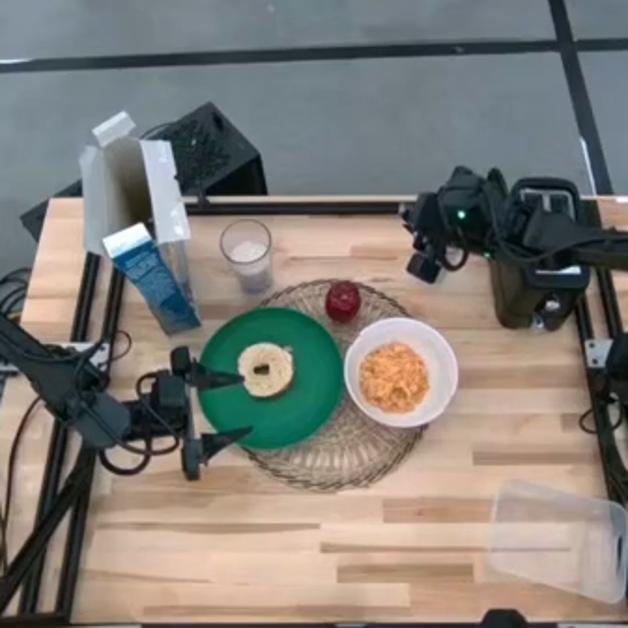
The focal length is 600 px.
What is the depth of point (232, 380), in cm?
86.6
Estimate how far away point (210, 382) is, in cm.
86.6
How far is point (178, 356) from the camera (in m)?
0.848
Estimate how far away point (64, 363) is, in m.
0.784
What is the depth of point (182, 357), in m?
0.847
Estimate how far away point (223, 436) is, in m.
0.813
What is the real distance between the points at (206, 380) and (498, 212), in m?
0.469
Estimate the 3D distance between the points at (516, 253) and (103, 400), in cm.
55.3
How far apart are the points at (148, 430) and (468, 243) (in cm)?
51.1
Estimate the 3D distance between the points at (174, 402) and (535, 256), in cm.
50.0
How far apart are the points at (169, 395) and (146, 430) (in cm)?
7.3
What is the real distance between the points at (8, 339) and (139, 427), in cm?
19.8
